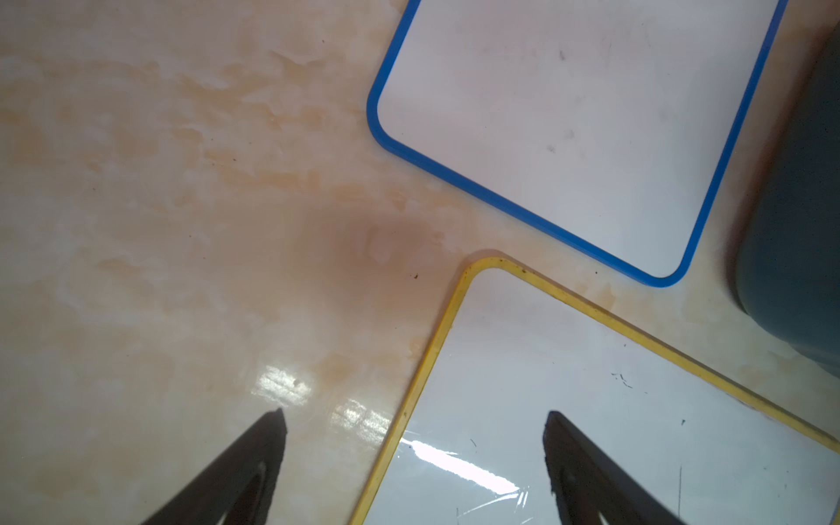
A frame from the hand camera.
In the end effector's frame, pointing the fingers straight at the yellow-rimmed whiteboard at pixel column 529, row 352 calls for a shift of 2.6 inches right and 1.4 inches down.
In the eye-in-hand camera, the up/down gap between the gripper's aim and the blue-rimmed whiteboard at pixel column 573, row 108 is 3.3 inches up.
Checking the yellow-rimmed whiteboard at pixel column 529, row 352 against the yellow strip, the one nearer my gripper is the yellow-rimmed whiteboard.
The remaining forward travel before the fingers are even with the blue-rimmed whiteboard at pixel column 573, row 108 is 5.0 inches.
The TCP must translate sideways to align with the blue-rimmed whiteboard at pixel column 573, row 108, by 3.6 inches right.
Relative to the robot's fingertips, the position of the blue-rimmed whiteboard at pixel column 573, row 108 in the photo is higher.
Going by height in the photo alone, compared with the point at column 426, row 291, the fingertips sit lower.
